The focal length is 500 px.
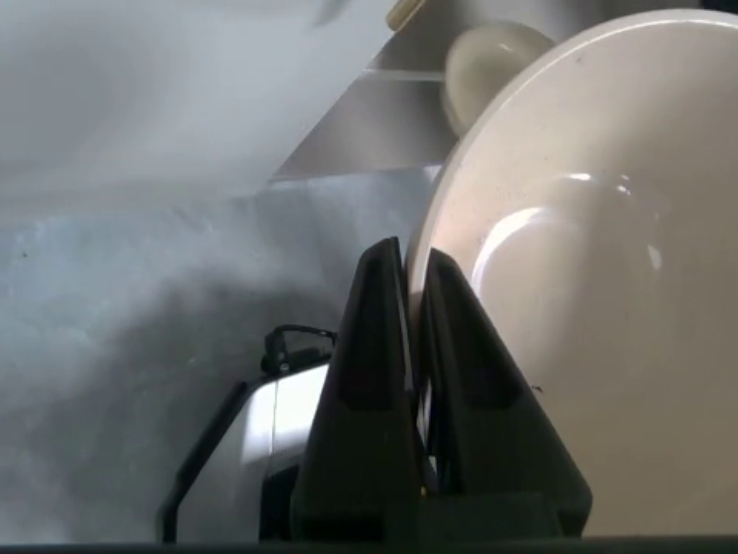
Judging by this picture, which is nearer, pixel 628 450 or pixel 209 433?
pixel 628 450

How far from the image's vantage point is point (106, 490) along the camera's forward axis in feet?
2.17

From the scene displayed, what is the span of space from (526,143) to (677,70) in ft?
0.14

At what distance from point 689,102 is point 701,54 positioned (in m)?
0.02

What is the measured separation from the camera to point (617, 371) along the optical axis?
17.8 centimetres

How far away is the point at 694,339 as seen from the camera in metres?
0.17

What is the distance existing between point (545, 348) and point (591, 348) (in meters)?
0.02

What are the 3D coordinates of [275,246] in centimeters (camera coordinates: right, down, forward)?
(-14.7, -4.7, 79.3)

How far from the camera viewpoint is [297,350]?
586mm

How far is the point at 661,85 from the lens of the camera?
138 mm

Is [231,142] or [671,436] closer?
[671,436]

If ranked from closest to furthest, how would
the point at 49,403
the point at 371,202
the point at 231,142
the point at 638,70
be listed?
the point at 638,70 → the point at 231,142 → the point at 49,403 → the point at 371,202

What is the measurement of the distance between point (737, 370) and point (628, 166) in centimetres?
7.7

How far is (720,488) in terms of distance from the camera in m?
0.15

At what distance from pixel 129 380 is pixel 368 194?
1.564ft

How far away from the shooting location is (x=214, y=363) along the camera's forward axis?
2.416 feet

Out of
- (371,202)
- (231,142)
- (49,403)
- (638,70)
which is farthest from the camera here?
(371,202)

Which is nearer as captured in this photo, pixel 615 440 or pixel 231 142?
pixel 615 440

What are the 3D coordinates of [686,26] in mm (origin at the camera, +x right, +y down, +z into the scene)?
(77, -61, 121)

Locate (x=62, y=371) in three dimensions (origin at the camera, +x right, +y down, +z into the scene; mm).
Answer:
(-397, 122, 642)

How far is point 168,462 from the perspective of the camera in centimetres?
70.0

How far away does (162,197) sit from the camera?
61.4 centimetres

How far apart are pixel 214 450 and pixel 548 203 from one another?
0.45 m
